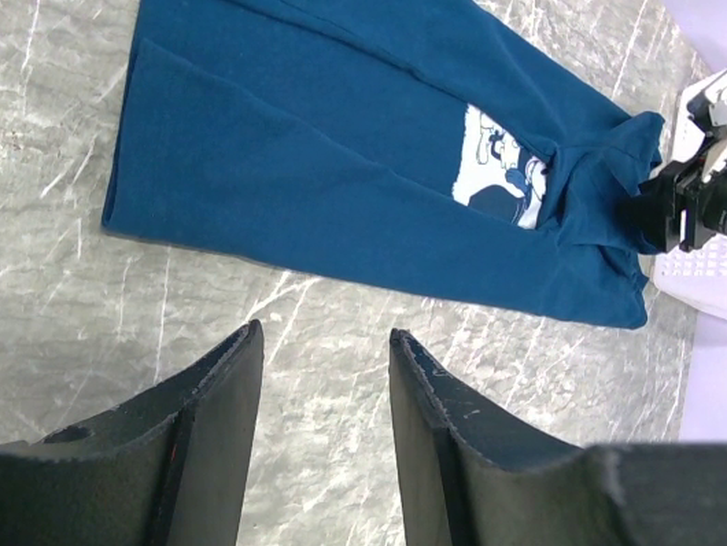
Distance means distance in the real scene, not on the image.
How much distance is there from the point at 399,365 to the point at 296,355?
239mm

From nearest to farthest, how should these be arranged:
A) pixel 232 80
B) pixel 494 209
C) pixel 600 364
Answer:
pixel 232 80, pixel 494 209, pixel 600 364

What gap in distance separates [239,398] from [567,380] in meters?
0.54

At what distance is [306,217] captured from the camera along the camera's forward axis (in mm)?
348

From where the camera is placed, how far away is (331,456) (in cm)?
38.1

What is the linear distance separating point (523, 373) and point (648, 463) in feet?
1.72

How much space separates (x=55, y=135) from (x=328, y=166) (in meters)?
0.16

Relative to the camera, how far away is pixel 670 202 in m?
0.49

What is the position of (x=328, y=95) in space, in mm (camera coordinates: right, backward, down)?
(-24, -357, -118)

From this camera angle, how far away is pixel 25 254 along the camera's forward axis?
251 millimetres

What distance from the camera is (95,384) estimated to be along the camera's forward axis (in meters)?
0.28

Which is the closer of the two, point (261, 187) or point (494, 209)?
point (261, 187)

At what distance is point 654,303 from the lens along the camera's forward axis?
2.388 feet

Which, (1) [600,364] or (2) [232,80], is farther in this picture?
(1) [600,364]

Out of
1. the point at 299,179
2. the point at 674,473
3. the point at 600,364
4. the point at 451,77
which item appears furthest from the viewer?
the point at 600,364

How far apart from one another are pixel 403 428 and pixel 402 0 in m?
0.35

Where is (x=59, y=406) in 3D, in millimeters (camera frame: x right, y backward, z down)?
(-154, -265, 68)

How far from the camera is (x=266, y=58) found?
326 mm

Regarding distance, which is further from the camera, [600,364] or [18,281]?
[600,364]

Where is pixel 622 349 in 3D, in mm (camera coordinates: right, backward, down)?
(320, -671, 94)

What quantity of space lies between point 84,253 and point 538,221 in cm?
40.3

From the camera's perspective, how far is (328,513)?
38.2cm

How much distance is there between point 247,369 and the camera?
4.94 inches
